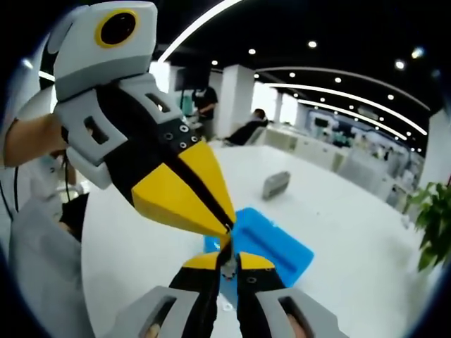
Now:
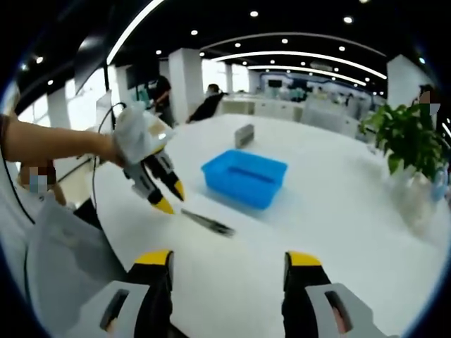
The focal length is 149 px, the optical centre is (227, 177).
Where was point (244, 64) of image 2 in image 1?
[295, 96]
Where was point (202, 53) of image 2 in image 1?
[257, 75]
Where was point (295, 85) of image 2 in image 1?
[340, 128]
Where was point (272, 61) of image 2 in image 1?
[322, 99]
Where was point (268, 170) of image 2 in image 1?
[289, 250]
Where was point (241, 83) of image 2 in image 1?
[288, 115]
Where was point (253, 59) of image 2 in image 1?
[304, 93]
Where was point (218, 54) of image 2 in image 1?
[272, 80]
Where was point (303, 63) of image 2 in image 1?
[351, 107]
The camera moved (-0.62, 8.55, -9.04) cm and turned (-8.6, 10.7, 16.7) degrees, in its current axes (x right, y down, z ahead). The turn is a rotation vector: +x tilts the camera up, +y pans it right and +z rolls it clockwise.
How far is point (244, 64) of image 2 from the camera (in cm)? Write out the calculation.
Same point in image 1: (295, 96)
Lens distortion: too large to triangulate
Estimated depth ≈ 466.1 cm
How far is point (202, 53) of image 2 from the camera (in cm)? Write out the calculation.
Same point in image 1: (257, 75)
Lens distortion: too large to triangulate
Estimated depth ≈ 349.7 cm
